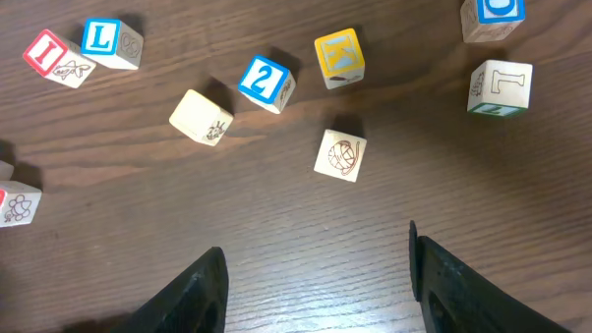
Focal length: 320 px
If I'm looking through this camera, how far away is the drawing-faced cube at (112, 42)?
24.7 cm

in gripper-cam coordinates, is the drawing-faced cube at (112, 42) an up move or a down move?
up

Relative to the gripper, is the drawing-faced cube at (112, 42) on the left? True or false?
true

Is the pale-topped wooden cube at (200, 118) located at the right of the gripper, in this picture? True or false?
false

Robot, how far forward along the gripper's pointing direction is the pale-topped wooden cube at (200, 118) from your fingertips?
15.1 cm

